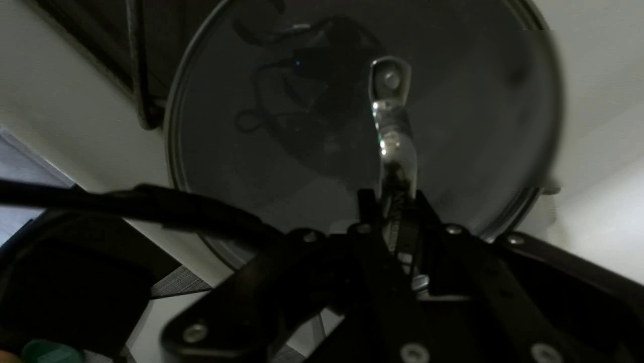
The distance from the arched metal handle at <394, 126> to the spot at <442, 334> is 3.6 inches.
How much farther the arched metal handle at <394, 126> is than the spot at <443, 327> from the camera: 2.6 inches.
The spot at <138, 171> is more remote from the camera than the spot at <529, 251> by 6.1 inches.
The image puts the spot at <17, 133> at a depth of 9.5 inches.
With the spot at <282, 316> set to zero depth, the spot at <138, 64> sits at 4.0 inches.
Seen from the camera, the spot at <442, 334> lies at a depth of 3.4 inches.
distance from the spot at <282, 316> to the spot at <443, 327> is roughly 1.8 inches
